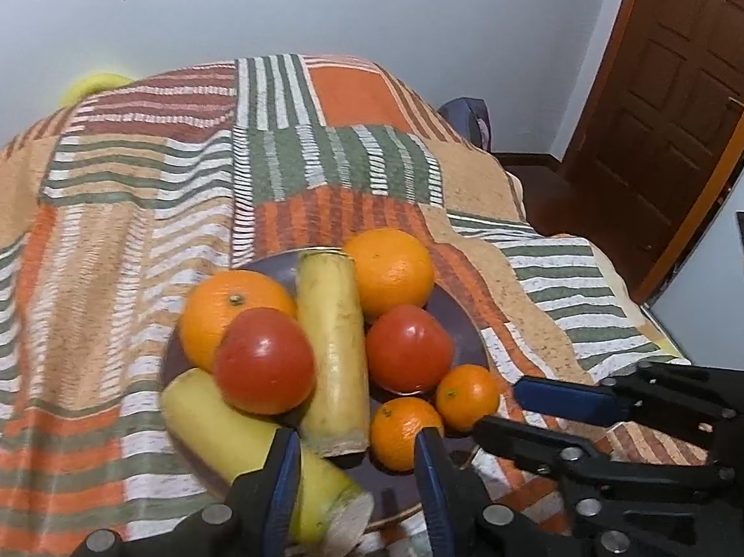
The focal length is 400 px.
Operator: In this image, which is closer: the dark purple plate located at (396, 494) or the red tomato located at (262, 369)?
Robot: red tomato
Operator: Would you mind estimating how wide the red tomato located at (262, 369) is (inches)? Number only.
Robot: 1.7
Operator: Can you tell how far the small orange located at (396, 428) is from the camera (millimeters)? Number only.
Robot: 180
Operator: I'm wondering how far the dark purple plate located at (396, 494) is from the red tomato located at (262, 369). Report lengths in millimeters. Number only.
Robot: 88
